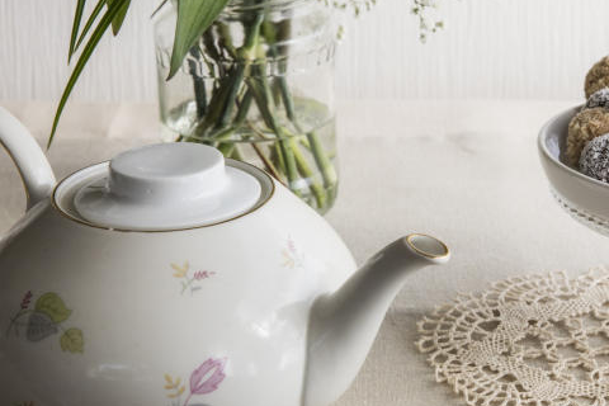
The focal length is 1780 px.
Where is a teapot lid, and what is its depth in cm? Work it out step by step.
Pixel: (161, 188)
Edges: (55, 196), (270, 185)
Apparent size = √((270 - 55)² + (196 - 185)²) = 215 px
Actual size ≈ 9.9 cm
Distance = focal length · actual size / apparent size = 1780 · 9.9 / 215 = 82.0 cm
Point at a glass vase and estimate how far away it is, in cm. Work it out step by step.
Pixel: (261, 85)
Edges: (223, 9), (322, 212)
Apparent size = √((322 - 223)² + (212 - 9)²) = 226 px
Actual size ≈ 13.4 cm
Distance = focal length · actual size / apparent size = 1780 · 13.4 / 226 = 105.5 cm
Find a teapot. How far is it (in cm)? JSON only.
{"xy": [163, 300], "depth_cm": 78.3}
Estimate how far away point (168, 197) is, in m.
0.810
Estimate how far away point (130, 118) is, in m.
1.300
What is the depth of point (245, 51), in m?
1.031
